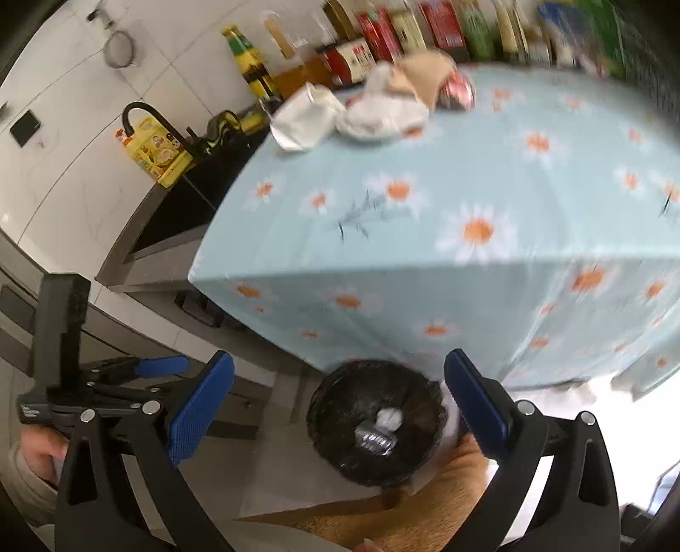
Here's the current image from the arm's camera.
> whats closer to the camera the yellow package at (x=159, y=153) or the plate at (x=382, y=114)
the plate
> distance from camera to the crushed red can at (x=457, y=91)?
about 20.4 cm
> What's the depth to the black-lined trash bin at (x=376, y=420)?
about 51.9 cm
